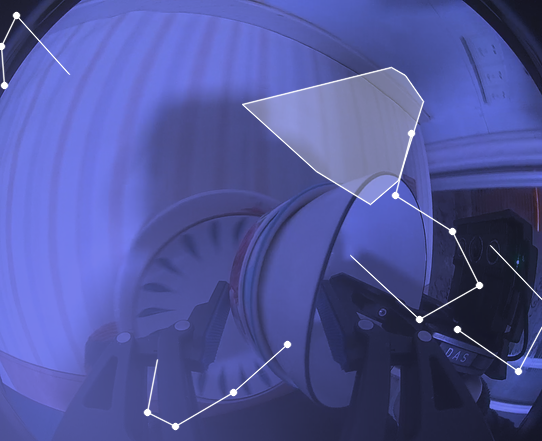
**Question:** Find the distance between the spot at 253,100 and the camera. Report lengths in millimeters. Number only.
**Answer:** 195

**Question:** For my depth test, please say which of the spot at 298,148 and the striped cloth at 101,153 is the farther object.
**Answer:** spot at 298,148

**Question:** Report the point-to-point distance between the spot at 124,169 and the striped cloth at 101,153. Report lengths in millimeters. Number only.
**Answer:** 31

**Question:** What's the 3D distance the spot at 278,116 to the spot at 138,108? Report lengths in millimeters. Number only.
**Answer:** 149

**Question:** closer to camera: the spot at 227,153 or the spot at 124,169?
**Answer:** spot at 124,169

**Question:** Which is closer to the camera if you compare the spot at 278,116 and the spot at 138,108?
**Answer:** spot at 138,108

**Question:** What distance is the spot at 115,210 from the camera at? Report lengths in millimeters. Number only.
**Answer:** 139

